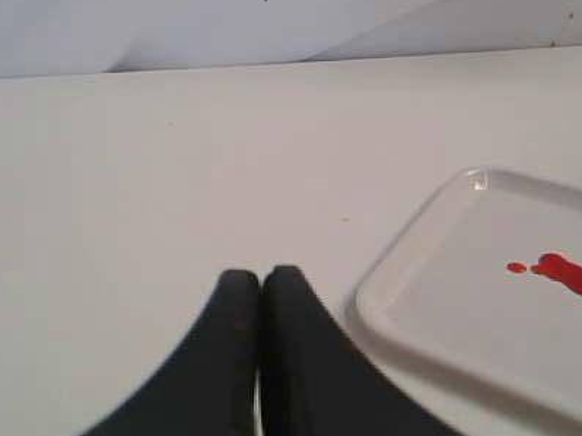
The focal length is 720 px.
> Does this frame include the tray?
Yes.
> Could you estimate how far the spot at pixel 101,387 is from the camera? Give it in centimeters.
37.2 cm.
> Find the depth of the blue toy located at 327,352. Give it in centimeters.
I don't see the blue toy anywhere in the frame.
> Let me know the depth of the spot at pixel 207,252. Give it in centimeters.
46.3 cm.
